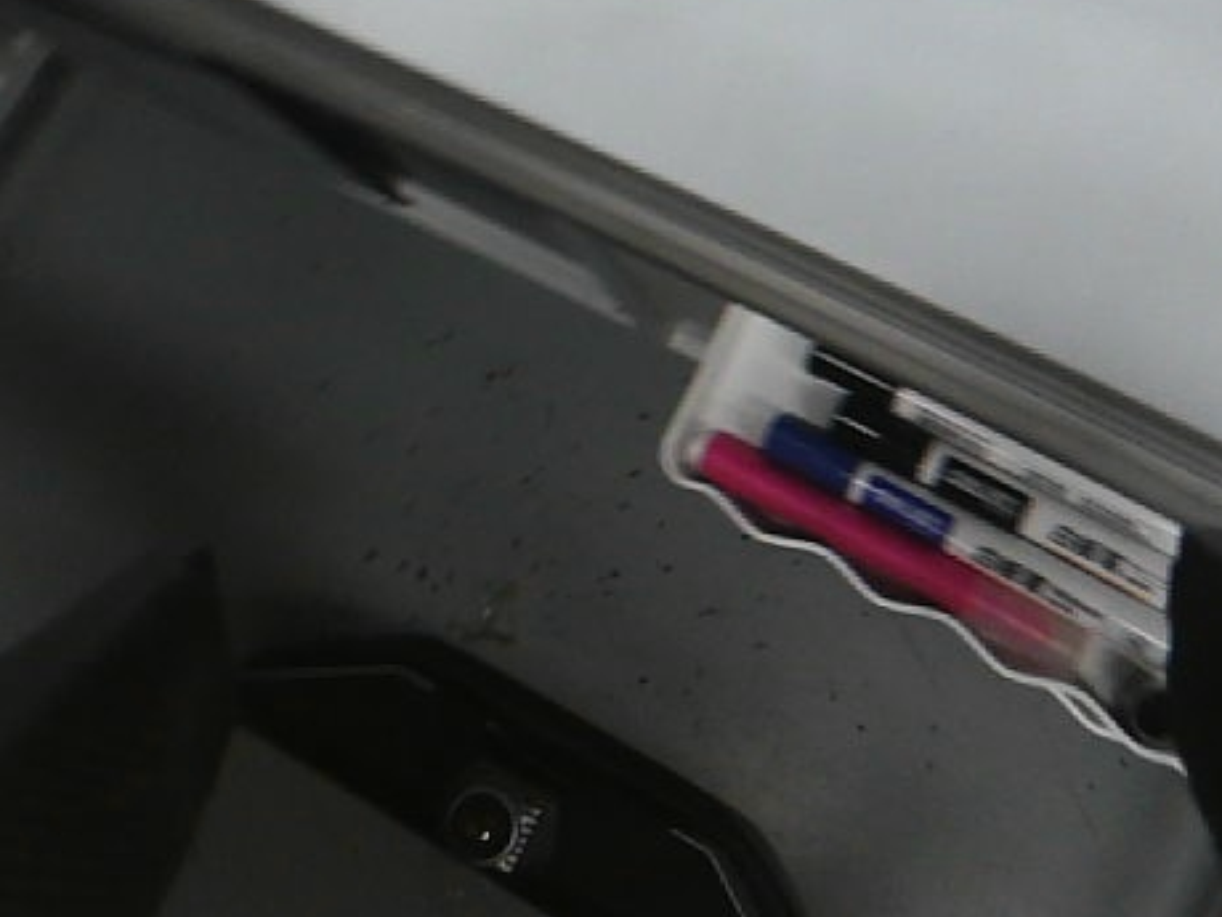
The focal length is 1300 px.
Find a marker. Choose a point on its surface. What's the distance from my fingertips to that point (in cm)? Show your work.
Where the fingertips would meet: at (717, 626), depth ≈ 11.7 cm
Marker: at (984, 604), depth ≈ 38.7 cm
Forward = object depth - fingertip depth = 38.7 - 11.7 = 27.0 cm
Right of the fingertips ≈ 8.1 cm
Down from the fingertips ≈ 6.7 cm
Distance = √(forward² + right² + down²) = √(27.0² + 8.1² + 6.7²) = 29.0 cm
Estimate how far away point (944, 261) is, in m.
0.251
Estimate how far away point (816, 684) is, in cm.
102.2
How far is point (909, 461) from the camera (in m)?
0.402
